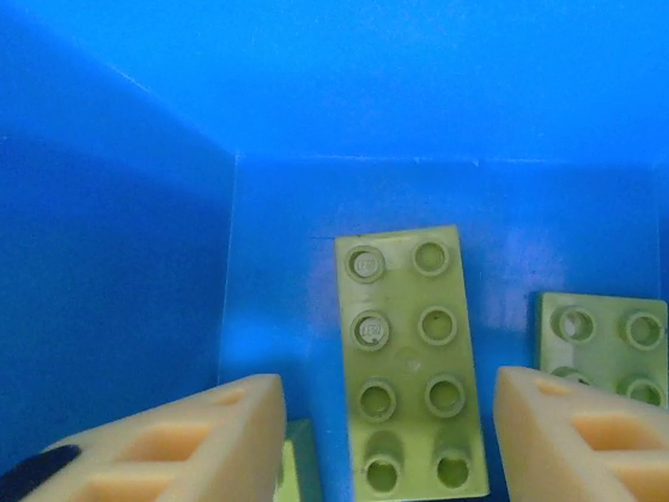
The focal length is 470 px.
**Question:** What left/right and up/down correction puts the green lego at column 418, row 448 dead ahead of the jaws (millimetres)?
**Answer:** right: 7, down: 25

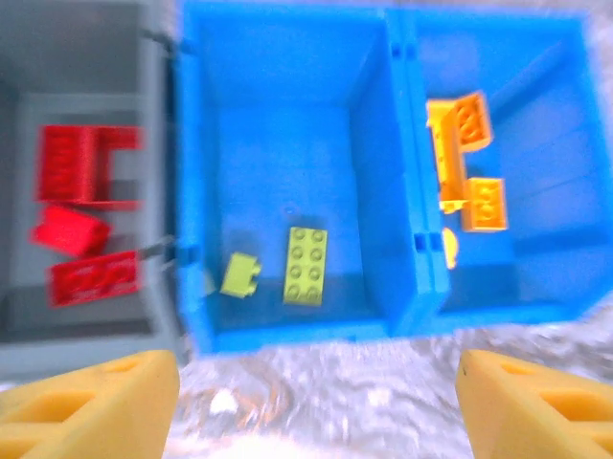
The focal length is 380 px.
**Question:** What left/right and up/down correction puts the blue container at column 303, row 133 dead ahead of the jaws (millimetres)?
**Answer:** left: 12, up: 1

